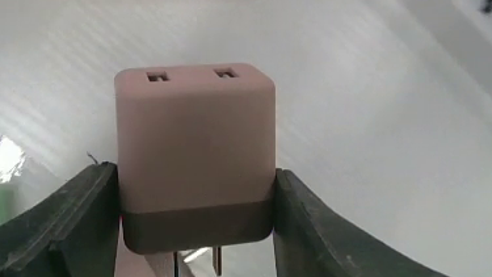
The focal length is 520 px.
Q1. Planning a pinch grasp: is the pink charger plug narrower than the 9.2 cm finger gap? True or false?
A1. true

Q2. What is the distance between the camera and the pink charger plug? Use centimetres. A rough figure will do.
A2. 12 cm

